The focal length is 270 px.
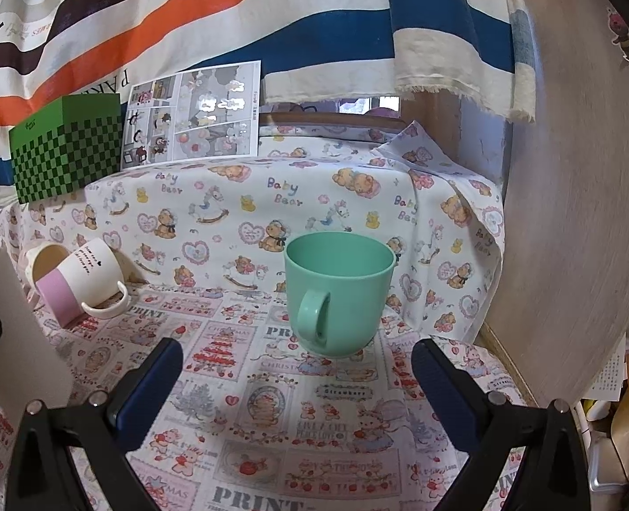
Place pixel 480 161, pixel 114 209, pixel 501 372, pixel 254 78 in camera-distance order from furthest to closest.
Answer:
pixel 254 78
pixel 480 161
pixel 114 209
pixel 501 372

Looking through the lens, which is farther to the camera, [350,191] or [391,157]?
[391,157]

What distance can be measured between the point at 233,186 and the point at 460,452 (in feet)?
1.008

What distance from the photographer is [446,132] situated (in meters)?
0.344

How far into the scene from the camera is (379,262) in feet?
0.779

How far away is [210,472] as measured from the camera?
0.394ft

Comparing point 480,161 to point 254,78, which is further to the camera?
point 254,78

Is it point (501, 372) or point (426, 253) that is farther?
point (426, 253)

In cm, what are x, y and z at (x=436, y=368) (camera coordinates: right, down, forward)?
(4.4, 4.0, 8.5)

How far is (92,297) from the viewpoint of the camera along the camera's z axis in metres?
0.233

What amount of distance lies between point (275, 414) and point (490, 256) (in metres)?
0.284

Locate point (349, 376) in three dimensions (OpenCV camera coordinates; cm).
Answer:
(3.0, 9.9, 20.8)

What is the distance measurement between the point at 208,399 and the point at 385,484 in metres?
0.142

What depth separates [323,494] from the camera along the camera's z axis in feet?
0.376

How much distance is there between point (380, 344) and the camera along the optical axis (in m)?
0.242

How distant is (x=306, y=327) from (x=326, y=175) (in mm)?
156

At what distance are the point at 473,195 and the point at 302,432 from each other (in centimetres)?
27.2

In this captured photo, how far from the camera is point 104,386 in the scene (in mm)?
161

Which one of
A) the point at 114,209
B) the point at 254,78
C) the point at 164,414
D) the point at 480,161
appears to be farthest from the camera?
the point at 254,78

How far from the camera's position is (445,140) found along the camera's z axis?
13.65 inches

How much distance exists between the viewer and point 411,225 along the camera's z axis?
279 mm

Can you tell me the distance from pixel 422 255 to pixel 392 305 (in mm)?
72

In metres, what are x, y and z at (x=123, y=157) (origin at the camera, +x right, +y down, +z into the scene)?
(-0.295, -0.156, 0.328)
